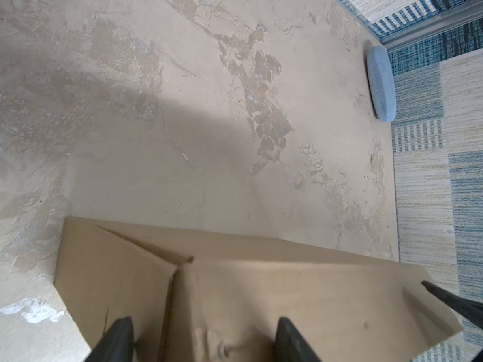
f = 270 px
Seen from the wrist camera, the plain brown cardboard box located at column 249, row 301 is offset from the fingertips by 1.8cm right.
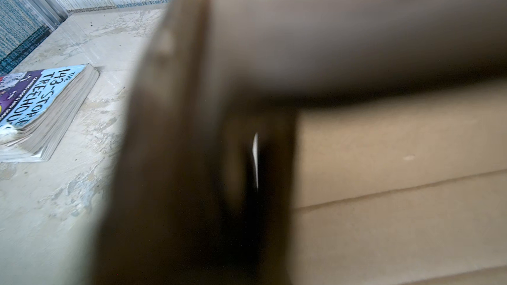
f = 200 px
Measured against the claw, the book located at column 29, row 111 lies left.
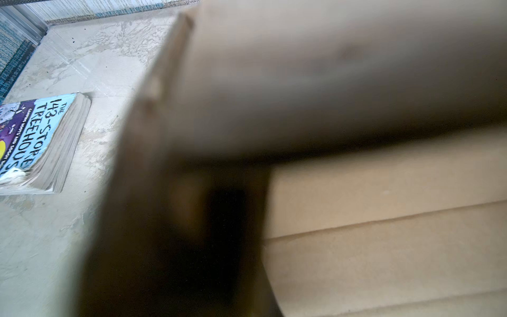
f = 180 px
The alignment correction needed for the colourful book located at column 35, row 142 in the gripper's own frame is 24.8cm left and 0.2cm up.
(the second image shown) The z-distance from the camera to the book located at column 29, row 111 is 22.0cm.
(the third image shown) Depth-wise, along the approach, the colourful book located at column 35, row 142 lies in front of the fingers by 13.8cm.
